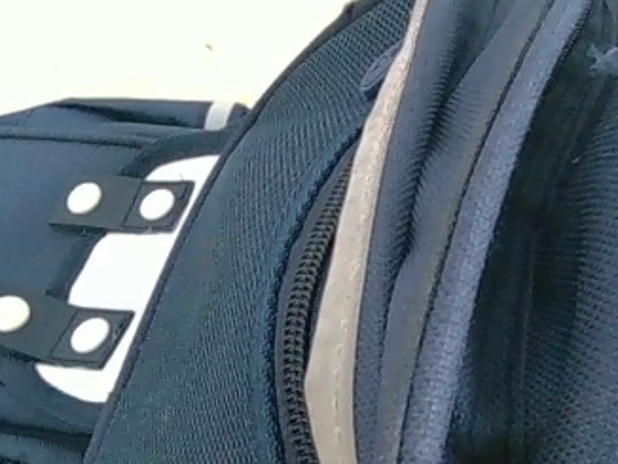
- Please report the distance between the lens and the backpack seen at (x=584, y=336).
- Around 3.5in.
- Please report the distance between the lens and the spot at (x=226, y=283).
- Around 5.6in.
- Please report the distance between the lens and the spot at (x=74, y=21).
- Around 20.7in.
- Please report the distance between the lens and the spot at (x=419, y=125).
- Around 4.1in.
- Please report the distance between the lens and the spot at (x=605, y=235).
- Around 3.6in.
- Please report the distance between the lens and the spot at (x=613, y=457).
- Around 3.2in.
